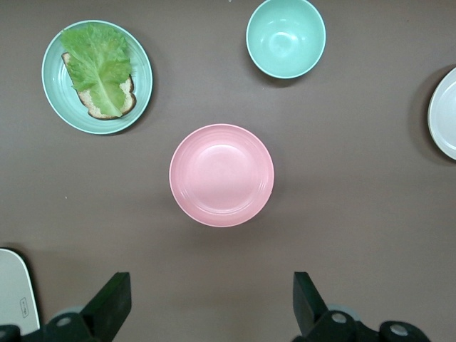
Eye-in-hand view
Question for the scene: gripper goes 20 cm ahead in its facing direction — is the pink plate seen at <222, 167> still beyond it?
Yes.

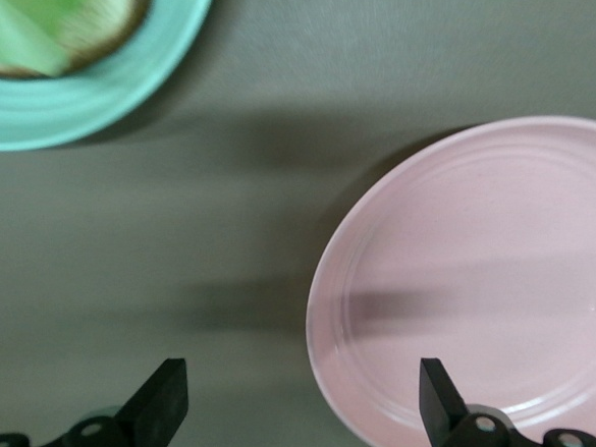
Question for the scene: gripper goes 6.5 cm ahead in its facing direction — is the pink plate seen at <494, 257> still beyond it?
No.

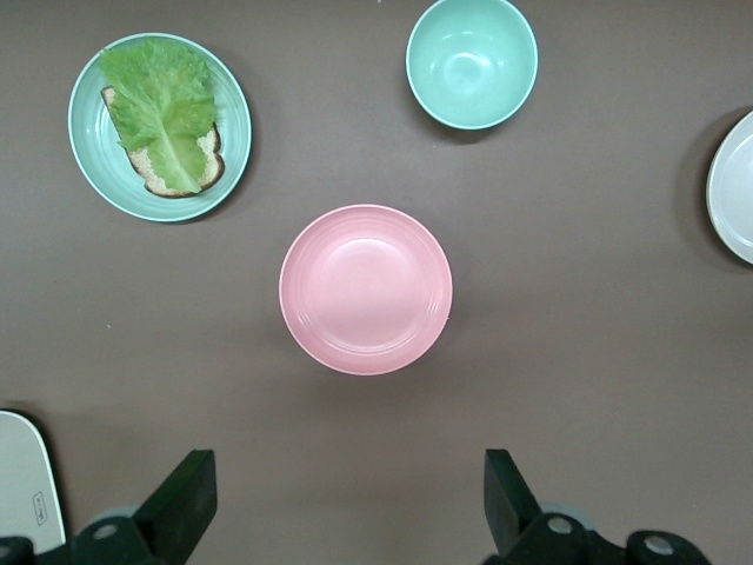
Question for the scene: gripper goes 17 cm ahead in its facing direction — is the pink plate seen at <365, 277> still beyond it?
Yes.

